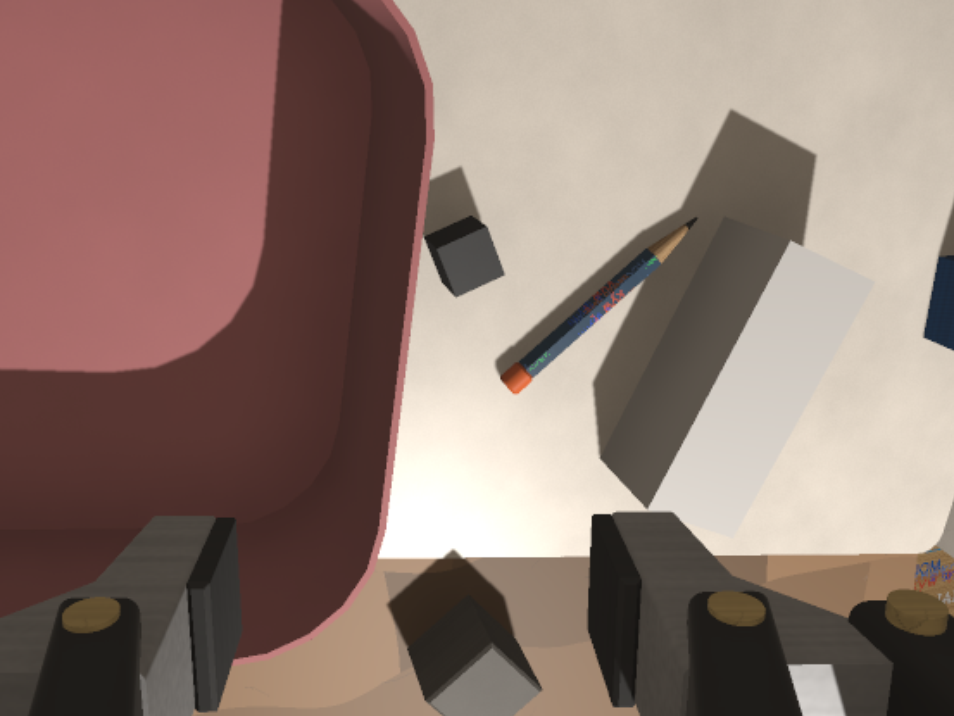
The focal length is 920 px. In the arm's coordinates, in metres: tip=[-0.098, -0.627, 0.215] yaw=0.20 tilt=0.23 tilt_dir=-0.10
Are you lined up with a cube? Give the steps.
Cube: pixel (464, 256)
Where the gripper would land: (260, 193)
Offset right in the image ≈ 0.071 m
Offset up in the image ≈ -0.023 m
Image right, in the arm's axes = (cos(yaw), sin(yaw)) = (cos(0.20), sin(0.20)) = (0.980, 0.199)
Image up, in the arm's axes = (-sin(yaw), cos(yaw)) = (-0.199, 0.980)
Move = offset right · image right + offset up · image up = 0.071 · (0.980, 0.199) + (-0.023) · (-0.199, 0.980) = (0.074, -0.008) m
Goal = tip + move = (-0.098, -0.627) + (0.074, -0.008) = (-0.024, -0.635) m
Distance to move = √(0.074² + (-0.008)²) = 0.074 m
Lined up (within 0.02 m)? 0.074 ≥ 0.02, so no
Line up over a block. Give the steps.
Block: pixel (732, 375)
Where the gripper would land: (260, 193)
Offset right in the image ≈ 0.169 m
Offset up in the image ≈ -0.069 m
Image right, in the arm's axes = (cos(yaw), sin(yaw)) = (cos(0.20), sin(0.20)) = (0.980, 0.199)
Image up, in the arm's axes = (-sin(yaw), cos(yaw)) = (-0.199, 0.980)
Move = offset right · image right + offset up · image up = 0.169 · (0.980, 0.199) + (-0.069) · (-0.199, 0.980) = (0.179, -0.034) m
Goal = tip + move = (-0.098, -0.627) + (0.179, -0.034) = (0.081, -0.661) m
Distance to move = √(0.179² + (-0.034)²) = 0.182 m
Lined up before the move (within 0.02 m)? 0.182 ≥ 0.02, so no
